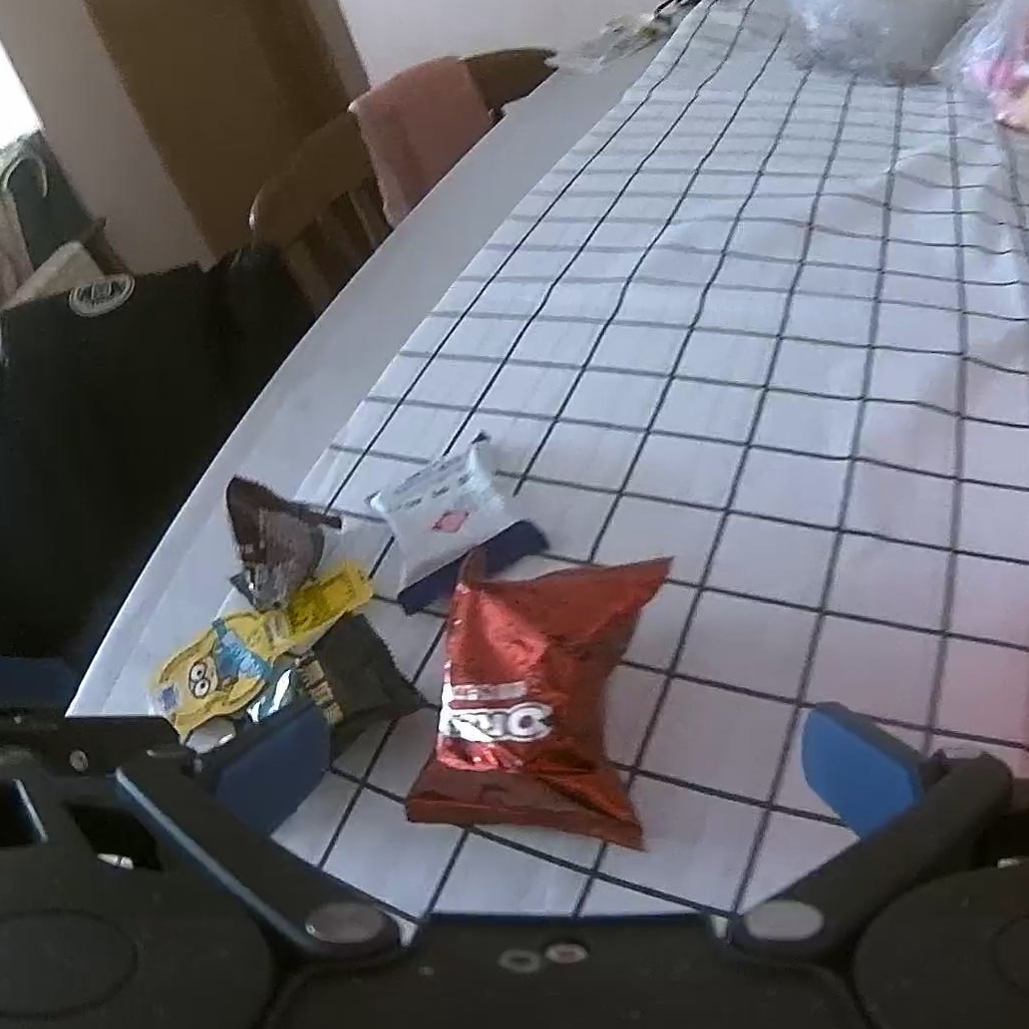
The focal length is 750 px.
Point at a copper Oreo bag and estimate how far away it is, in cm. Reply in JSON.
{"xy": [531, 650], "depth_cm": 22.1}
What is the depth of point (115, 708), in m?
0.311
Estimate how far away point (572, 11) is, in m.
0.927
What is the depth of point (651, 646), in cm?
27.1
